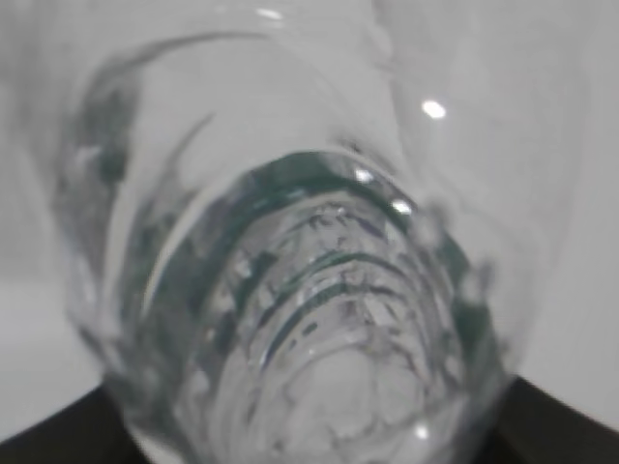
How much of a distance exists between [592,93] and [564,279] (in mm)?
166

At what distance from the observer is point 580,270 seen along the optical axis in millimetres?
430

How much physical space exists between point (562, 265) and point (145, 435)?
17.50 inches

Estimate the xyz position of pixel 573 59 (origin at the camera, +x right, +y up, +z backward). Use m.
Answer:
(0.226, 0.134, -0.413)

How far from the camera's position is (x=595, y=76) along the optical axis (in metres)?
0.412

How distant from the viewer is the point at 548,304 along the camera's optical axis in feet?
1.442

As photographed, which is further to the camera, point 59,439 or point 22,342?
point 22,342

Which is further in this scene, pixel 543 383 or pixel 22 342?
pixel 543 383

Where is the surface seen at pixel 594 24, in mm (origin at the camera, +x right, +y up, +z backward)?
(244, 164, -412)

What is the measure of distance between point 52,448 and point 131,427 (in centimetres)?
1.0

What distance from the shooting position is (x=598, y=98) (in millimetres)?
413

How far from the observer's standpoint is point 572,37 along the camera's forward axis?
413 millimetres

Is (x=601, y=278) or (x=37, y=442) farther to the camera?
(x=601, y=278)

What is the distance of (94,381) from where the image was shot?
282 millimetres

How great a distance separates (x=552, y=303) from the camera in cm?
43.8

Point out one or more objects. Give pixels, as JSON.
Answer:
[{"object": "bottle", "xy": [291, 280]}]

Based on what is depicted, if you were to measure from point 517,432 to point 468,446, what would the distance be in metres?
0.012

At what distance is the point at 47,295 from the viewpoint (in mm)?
281
